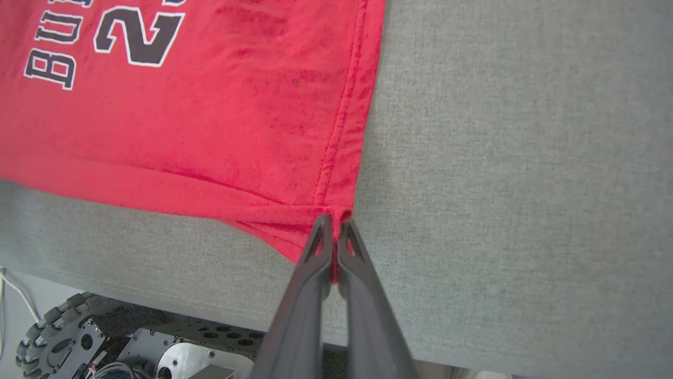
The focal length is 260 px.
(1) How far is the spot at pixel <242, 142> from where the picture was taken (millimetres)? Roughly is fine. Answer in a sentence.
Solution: The image puts the spot at pixel <242, 142> at a depth of 158 millimetres.
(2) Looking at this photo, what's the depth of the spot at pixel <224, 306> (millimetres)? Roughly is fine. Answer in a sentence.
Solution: The range from the camera to the spot at pixel <224, 306> is 175 millimetres.
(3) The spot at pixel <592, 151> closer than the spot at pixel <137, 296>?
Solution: yes
